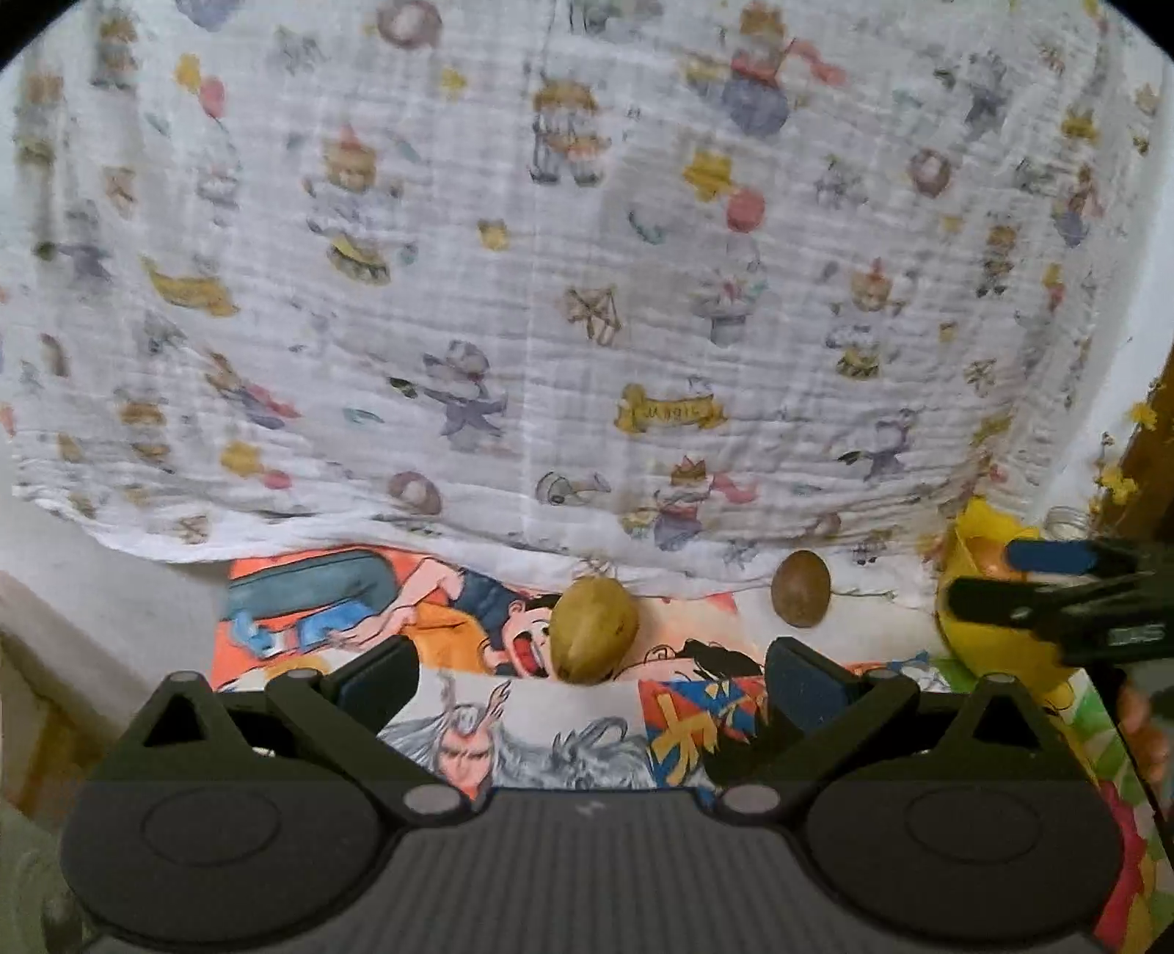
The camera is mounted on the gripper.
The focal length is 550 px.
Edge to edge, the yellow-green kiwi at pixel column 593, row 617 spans 5.5 cm.
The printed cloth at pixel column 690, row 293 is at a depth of 28.6 cm.
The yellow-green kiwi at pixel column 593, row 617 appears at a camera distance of 32.5 cm.
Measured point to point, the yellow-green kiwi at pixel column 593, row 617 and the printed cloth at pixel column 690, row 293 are 19.9 cm apart.
